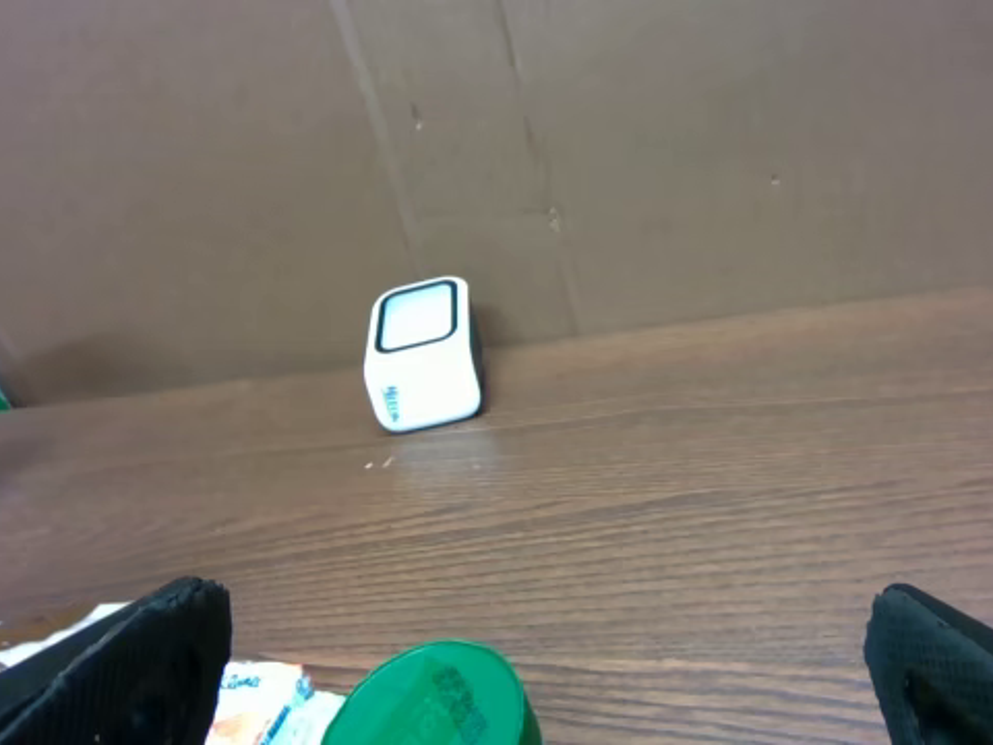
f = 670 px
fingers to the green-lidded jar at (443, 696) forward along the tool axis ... 7 cm
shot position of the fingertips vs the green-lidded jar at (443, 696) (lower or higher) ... Higher
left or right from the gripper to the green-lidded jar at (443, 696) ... Left
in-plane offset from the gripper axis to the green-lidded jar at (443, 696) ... 3 cm to the left, 10 cm down
